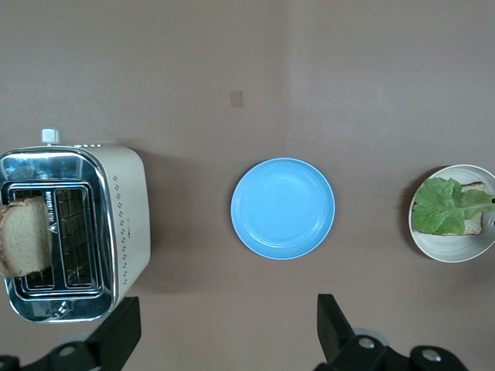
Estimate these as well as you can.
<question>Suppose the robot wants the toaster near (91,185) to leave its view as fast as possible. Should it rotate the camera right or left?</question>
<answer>right</answer>
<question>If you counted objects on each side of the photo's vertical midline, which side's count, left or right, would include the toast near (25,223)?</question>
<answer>left</answer>
